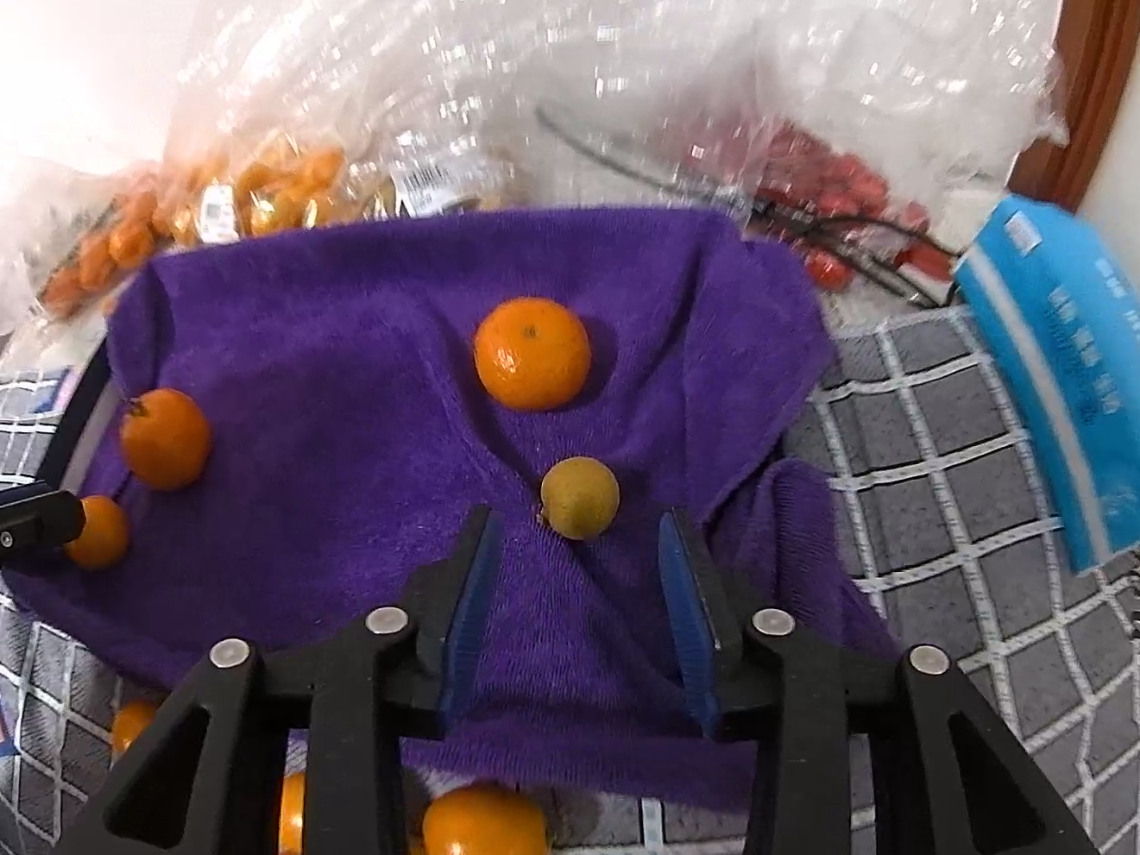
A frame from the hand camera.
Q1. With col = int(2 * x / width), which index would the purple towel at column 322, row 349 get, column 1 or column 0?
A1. column 0

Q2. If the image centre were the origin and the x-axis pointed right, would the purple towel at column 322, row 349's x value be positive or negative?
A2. negative

